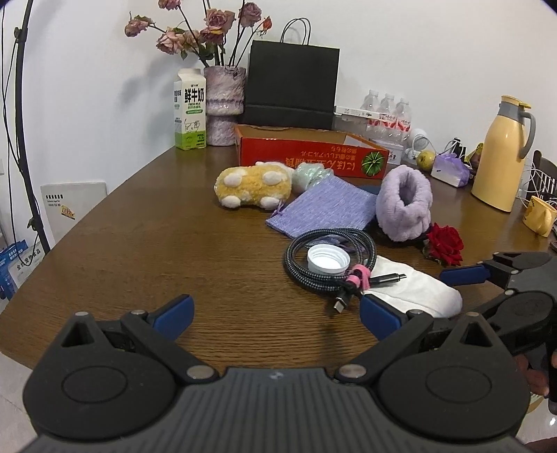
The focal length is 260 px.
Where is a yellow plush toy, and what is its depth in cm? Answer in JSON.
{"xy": [252, 188], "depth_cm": 33.3}
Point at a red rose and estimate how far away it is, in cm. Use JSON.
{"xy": [445, 244], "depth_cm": 26.6}
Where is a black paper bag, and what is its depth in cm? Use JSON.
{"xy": [290, 89], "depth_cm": 65.0}
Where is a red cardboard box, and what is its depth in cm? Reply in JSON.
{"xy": [309, 155], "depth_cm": 49.6}
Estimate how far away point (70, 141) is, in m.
0.76
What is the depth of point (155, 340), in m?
0.07
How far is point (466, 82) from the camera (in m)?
0.70
